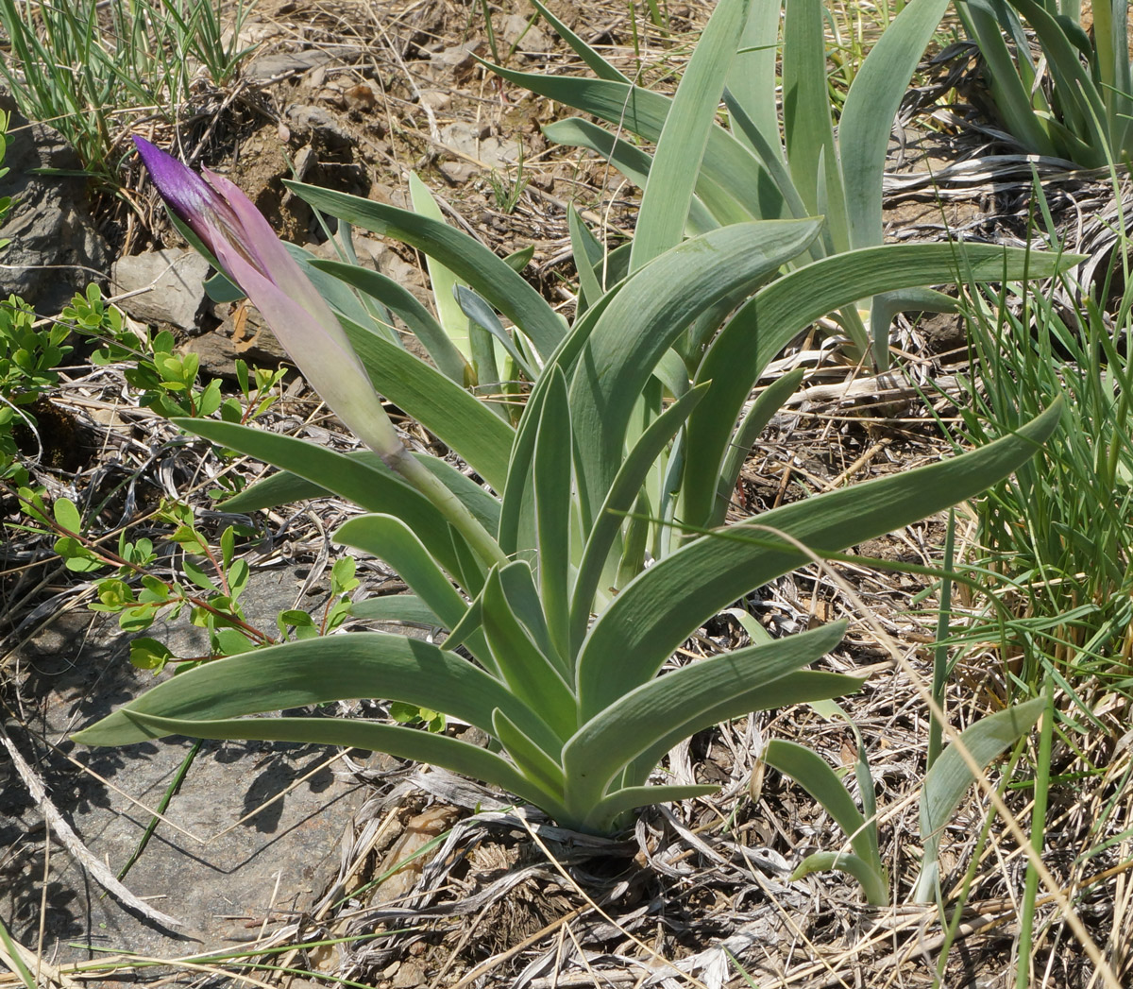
**Width across the small stone seen at column 162, row 286, please. Give it in inches. Tell me briefly.**
1.5 in

**I want the one farther from the camera, the green stem seen at column 447, row 504 or the small stone seen at column 162, row 286. Tell me briefly.**
The small stone is deeper.

